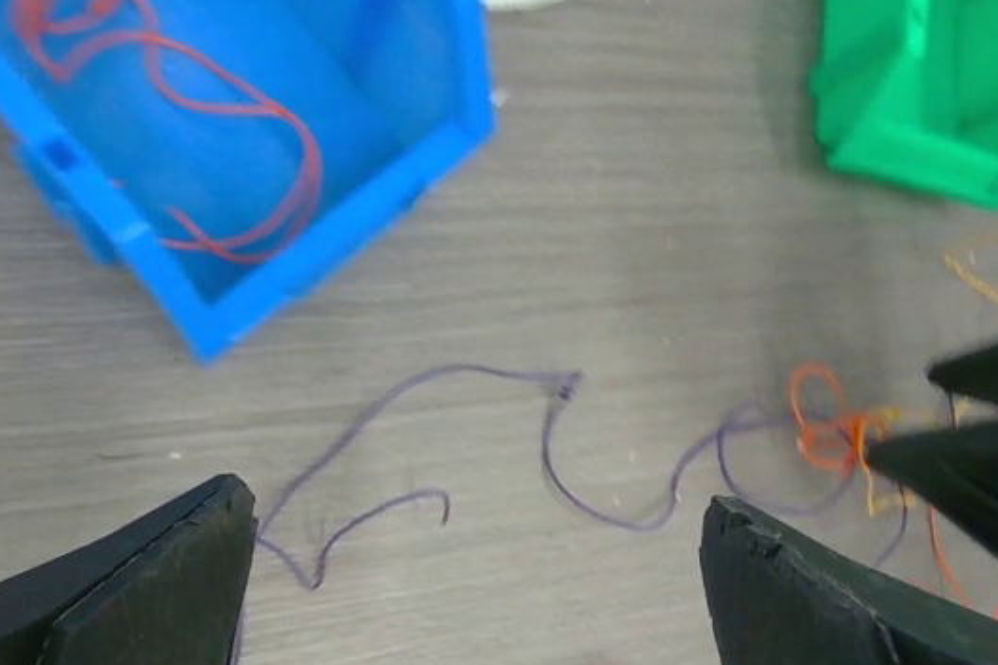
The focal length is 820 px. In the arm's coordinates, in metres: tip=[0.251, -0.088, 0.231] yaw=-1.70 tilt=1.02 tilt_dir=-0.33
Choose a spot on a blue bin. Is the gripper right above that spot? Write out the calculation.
Blue bin: pixel (343, 27)
Spot straight below the gripper: (325, 500)
Offset right in the picture ≈ -0.002 m
Offset up in the picture ≈ 0.200 m
Picture right, in the arm's axes = (cos(yaw), sin(yaw)) = (cos(-1.70), sin(-1.70)) = (-0.129, -0.992)
Picture up, in the arm's axes = (-sin(yaw), cos(yaw)) = (0.992, -0.129)
Move = offset right · picture right + offset up · picture up = -0.002 · (-0.129, -0.992) + 0.200 · (0.992, -0.129) = (0.199, -0.024) m
Target = tip + move = (0.251, -0.088) + (0.199, -0.024) = (0.450, -0.112) m
Distance to move = √(0.199² + (-0.024)²) = 0.200 m
Lined up (within 0.02 m)? 0.200 ≥ 0.02, so no
